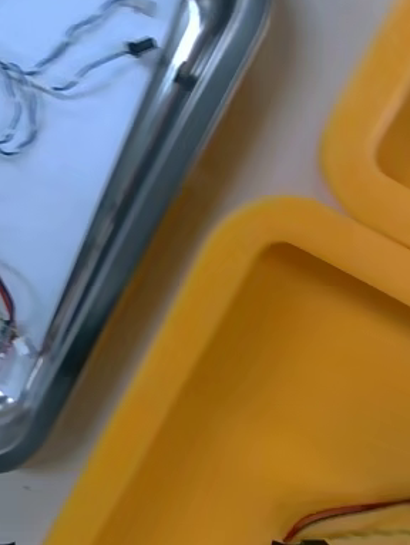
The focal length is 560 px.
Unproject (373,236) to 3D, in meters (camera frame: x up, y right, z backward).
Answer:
(0.011, 0.051, -0.177)

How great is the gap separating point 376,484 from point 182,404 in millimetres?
94

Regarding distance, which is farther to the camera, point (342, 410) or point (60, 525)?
point (342, 410)

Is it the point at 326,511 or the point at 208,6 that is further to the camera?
the point at 326,511

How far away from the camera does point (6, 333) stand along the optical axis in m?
0.260

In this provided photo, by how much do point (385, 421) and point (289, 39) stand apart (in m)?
0.167

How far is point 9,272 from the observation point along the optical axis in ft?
0.833

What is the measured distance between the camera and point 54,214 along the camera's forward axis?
0.810 feet

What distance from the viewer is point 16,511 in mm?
285

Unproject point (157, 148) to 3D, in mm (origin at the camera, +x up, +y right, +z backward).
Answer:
(49, -19, -223)

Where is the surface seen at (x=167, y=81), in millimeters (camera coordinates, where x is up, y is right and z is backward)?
(78, -16, -232)

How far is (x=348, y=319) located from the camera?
24.8cm

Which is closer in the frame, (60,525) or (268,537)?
(60,525)

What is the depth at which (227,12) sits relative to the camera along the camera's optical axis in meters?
0.207

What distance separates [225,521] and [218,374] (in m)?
0.075

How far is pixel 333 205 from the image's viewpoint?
8.01 inches

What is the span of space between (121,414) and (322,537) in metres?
0.135

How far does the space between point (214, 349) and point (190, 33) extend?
0.438 feet

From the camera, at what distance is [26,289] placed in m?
0.255

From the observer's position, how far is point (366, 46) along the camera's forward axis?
22.9 cm

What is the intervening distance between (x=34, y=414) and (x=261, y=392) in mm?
101

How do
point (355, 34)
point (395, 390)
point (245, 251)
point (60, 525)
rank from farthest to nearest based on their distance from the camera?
point (395, 390), point (355, 34), point (60, 525), point (245, 251)

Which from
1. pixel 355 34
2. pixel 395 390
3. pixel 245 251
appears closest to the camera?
pixel 245 251
